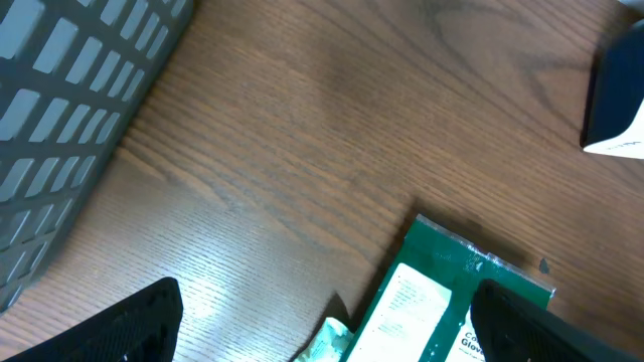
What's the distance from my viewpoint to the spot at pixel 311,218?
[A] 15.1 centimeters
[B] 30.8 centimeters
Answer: [B]
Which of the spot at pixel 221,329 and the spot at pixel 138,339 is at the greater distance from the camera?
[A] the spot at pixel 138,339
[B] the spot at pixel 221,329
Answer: [B]
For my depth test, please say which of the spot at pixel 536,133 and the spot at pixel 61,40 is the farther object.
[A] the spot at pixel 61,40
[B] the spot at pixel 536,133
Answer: [B]
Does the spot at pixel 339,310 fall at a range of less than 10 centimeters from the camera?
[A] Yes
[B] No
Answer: [B]
